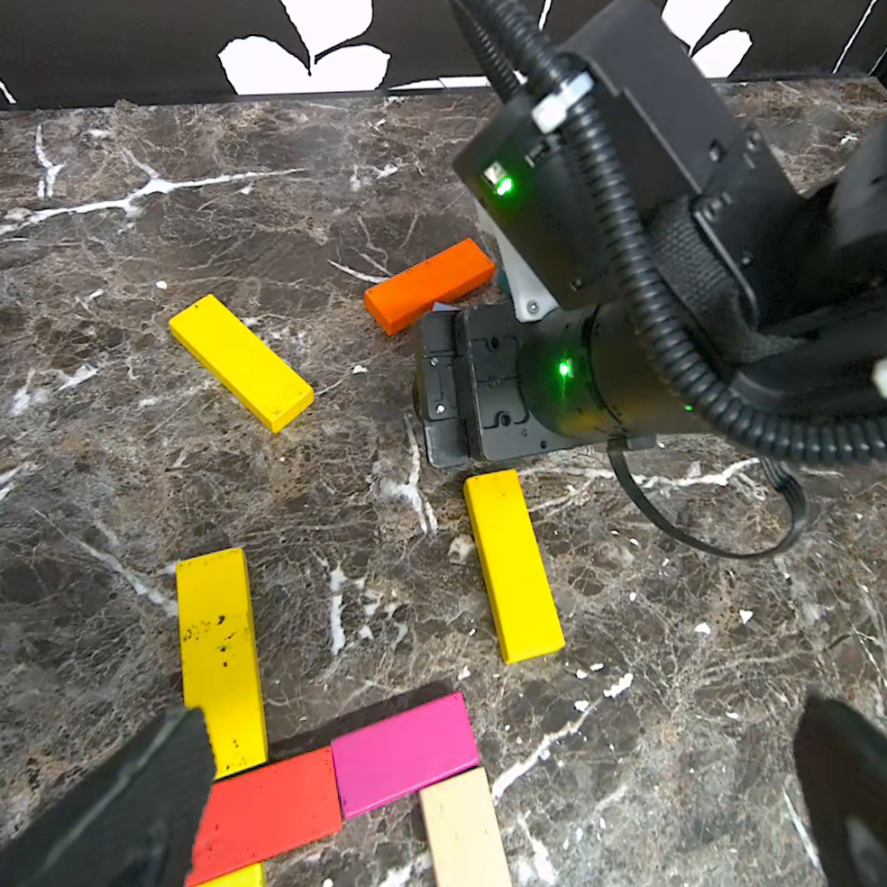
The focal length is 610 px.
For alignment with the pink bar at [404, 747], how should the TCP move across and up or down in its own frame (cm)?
left: 4cm; down: 16cm
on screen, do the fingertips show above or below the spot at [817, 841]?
above
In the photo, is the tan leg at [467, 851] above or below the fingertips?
below
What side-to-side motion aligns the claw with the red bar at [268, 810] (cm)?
left: 9cm
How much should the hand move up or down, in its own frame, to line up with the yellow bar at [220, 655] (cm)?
down: 14cm
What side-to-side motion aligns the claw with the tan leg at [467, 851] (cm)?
left: 1cm
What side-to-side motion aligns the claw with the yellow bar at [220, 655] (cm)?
left: 12cm
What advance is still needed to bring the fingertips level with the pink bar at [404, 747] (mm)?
around 107mm
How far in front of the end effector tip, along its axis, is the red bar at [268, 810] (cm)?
around 8cm
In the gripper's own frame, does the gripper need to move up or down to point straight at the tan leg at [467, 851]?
down
